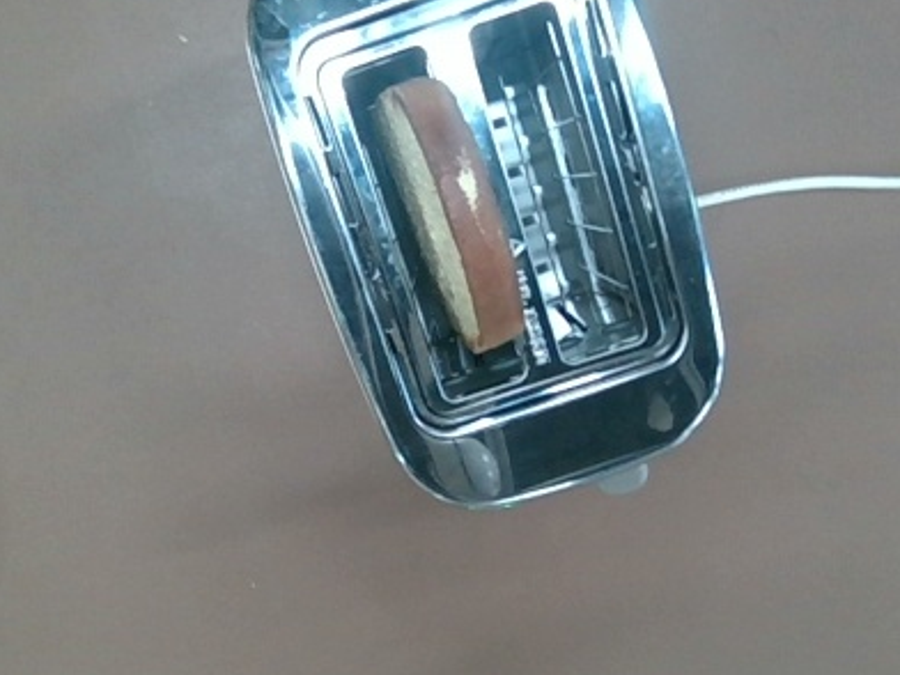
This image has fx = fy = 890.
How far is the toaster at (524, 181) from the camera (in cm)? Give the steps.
Physical size ≈ 15.3 cm
Opposite edges: (309, 247), (676, 135)
Size in pixels = sqrt((676 - 309)^2 + (247 - 135)^2) = 384 px
Depth = focal length * physical size / size in pixels = 890 * 15.3 / 384 = 35.5 cm
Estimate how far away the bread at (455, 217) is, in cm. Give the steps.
Physical size ≈ 10.2 cm
Opposite edges: (406, 81), (503, 346)
Size in pixels = sqrt((503 - 406)^2 + (346 - 81)^2) = 282 px
Depth = focal length * physical size / size in pixels = 890 * 10.2 / 282 = 32.2 cm
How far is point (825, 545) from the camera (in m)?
0.586
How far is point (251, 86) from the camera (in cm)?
51.6
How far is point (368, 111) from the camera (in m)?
0.354
